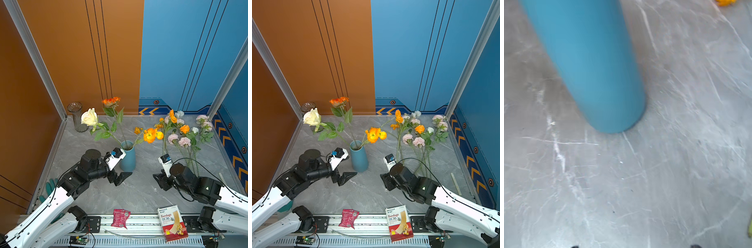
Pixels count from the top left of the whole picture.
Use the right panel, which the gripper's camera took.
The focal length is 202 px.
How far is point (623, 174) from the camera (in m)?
0.281
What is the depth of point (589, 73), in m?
0.197
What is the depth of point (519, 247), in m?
0.269
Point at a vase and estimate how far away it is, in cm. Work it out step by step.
Location: (591, 45)
Edges: (549, 56), (623, 16)
Apparent size = √((623 - 549)² + (56 - 16)²) = 84 px
True size ≈ 7.7 cm
Depth = focal length · true size / apparent size = 202 · 7.7 / 84 = 18.5 cm
